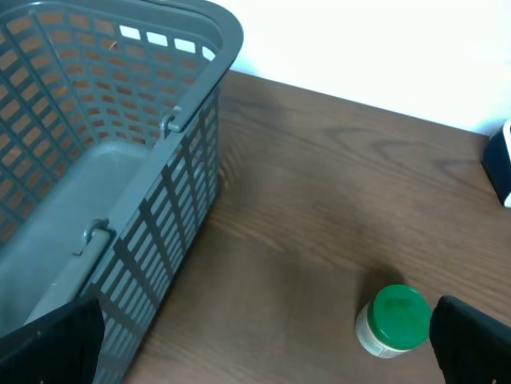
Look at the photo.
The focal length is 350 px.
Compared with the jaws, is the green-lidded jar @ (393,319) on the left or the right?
right

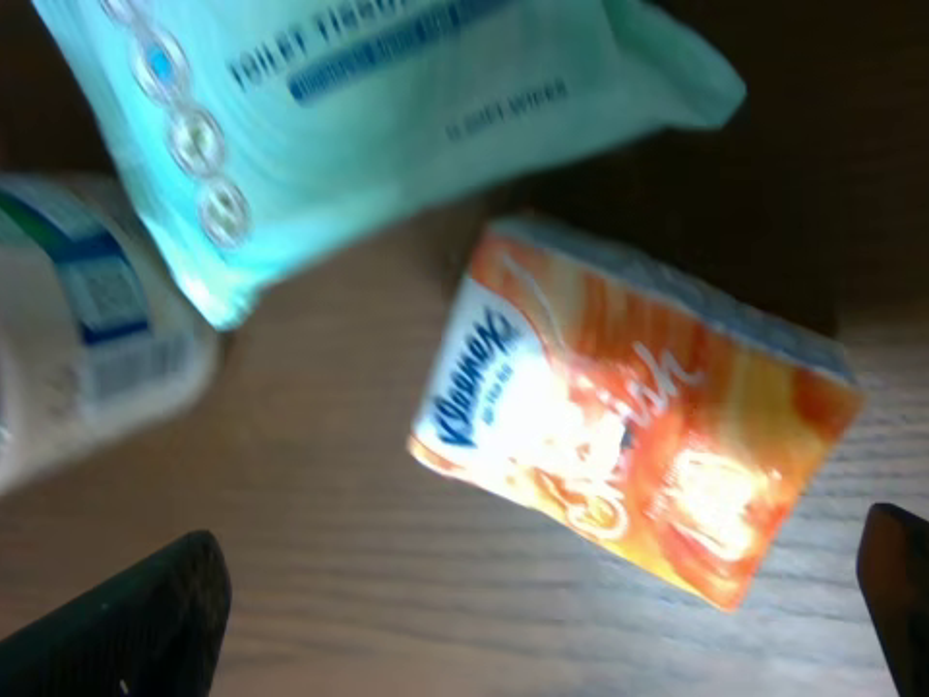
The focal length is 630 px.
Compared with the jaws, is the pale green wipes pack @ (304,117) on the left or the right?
left

